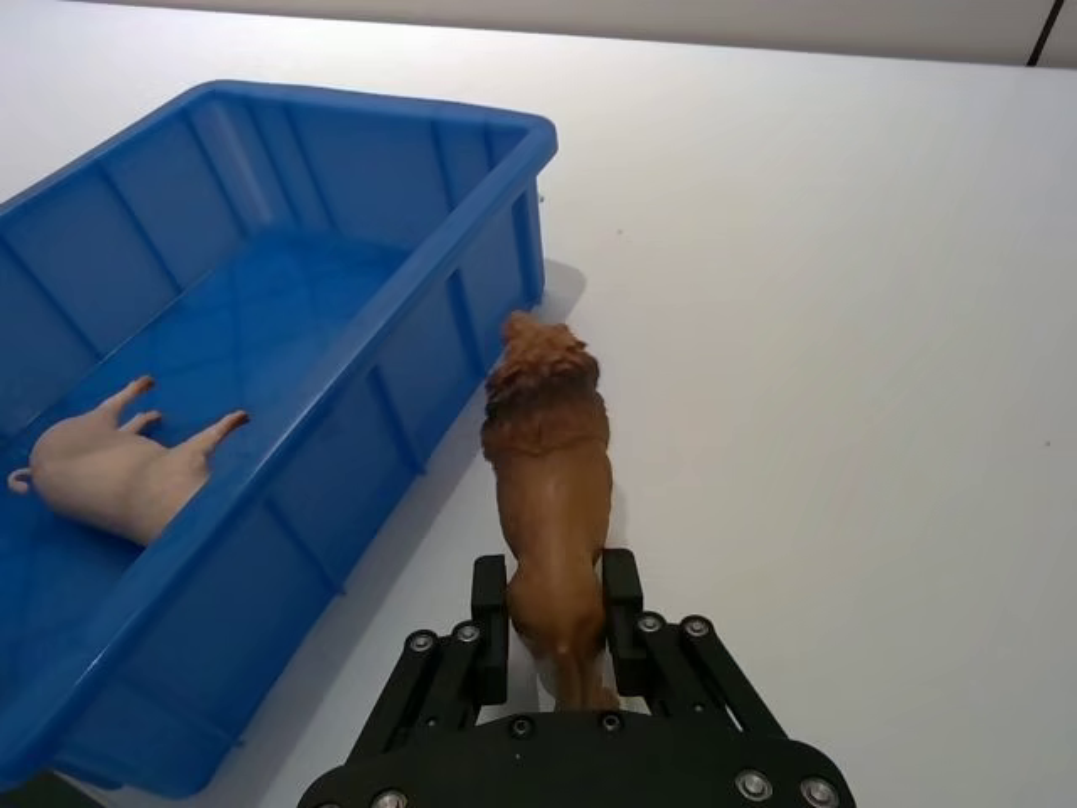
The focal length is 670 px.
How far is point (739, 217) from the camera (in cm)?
31.1
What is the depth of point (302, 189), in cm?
30.9
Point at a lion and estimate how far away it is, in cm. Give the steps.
Position in the image: (547, 480)
Endpoints: (499, 513), (612, 507)
Apparent span = √((612 - 499)² + (513 - 507)²) = 113 px
Actual span ≈ 2.8 cm
Depth = focal length × actual span / apparent span = 670 × 2.8 / 113 = 16.6 cm
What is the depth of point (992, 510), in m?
0.201
